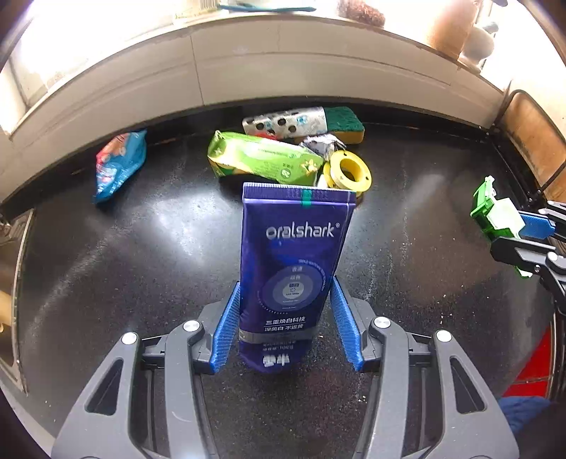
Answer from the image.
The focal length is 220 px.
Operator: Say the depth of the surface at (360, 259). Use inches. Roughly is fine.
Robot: 8 inches
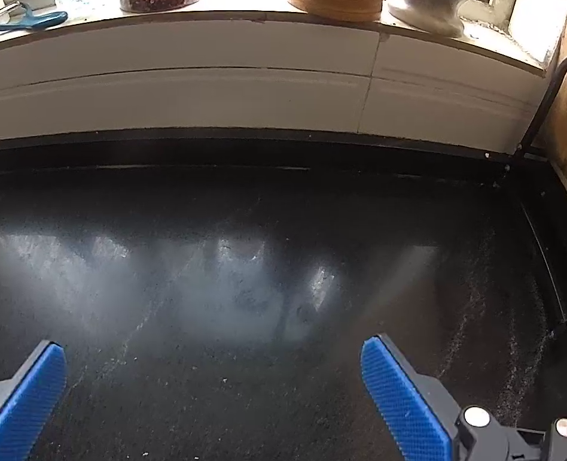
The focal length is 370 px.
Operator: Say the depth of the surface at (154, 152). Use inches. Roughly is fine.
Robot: 14 inches
